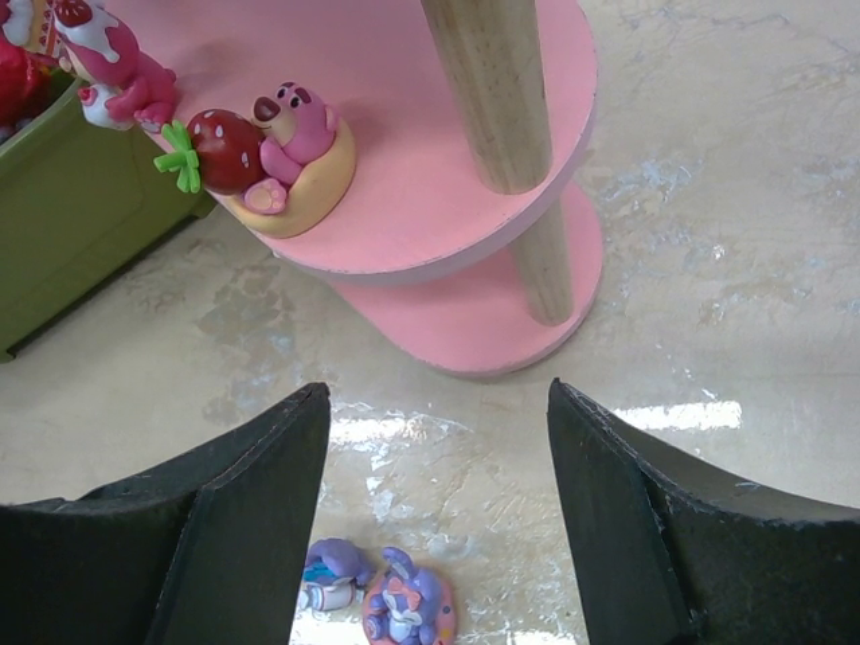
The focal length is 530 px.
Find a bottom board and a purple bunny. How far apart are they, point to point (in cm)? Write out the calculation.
Bottom board: pixel (466, 323), depth ≈ 37.3 cm
Purple bunny: pixel (407, 605), depth ≈ 30.4 cm
Difference in the image plane ≈ 16.9 cm
Depth difference = 37.3 - 30.4 = 6.9 cm
Straight-line distance = √(difference in the image plane² + depth difference²) = √(16.9² + 6.9²) = 18.3 cm
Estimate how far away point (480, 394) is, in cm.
38.4
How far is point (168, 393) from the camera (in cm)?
46.0
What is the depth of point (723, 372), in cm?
34.4
